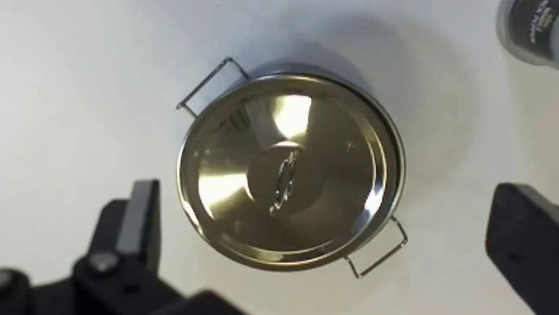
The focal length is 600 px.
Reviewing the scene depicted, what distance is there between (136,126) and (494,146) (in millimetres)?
184

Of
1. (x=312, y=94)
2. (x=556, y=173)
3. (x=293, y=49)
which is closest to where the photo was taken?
(x=312, y=94)

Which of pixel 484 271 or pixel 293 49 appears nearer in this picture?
pixel 293 49

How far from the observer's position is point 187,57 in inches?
11.73

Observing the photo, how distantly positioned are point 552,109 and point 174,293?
0.859 feet

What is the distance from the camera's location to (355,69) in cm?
30.3

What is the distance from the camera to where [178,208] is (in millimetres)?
333

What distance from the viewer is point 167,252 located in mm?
344

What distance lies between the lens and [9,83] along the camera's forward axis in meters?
0.302

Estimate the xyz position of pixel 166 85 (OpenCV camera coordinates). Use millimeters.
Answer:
(-58, -37, 303)

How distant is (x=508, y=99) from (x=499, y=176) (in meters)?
0.042

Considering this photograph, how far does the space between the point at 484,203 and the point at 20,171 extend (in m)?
0.252

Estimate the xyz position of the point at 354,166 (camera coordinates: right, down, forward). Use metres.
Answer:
(0.034, 0.004, 0.284)

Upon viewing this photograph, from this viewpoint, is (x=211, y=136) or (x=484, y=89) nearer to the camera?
(x=211, y=136)

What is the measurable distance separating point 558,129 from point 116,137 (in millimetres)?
225

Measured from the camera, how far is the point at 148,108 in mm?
309

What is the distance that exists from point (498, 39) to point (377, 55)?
57mm

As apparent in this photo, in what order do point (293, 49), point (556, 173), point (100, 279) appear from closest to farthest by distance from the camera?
1. point (100, 279)
2. point (293, 49)
3. point (556, 173)

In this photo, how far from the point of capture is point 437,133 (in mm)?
318

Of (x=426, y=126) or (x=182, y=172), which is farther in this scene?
(x=426, y=126)

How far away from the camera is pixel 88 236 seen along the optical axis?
13.38 inches

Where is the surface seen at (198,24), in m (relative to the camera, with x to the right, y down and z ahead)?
(-0.040, -0.065, 0.291)

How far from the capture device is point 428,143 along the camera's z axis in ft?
1.048
